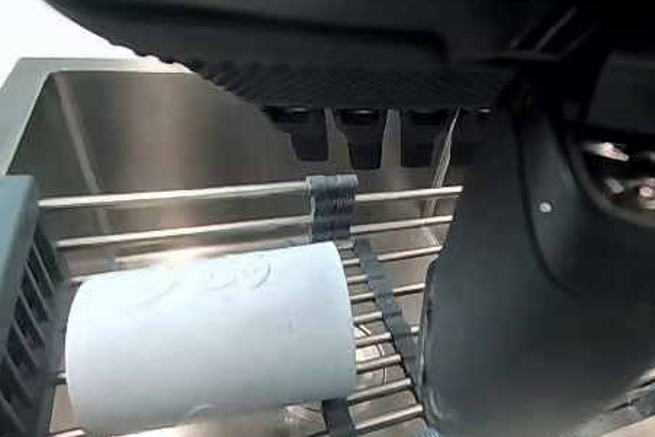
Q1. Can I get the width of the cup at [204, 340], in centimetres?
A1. 7.2cm

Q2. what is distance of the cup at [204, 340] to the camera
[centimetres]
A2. 18.6cm

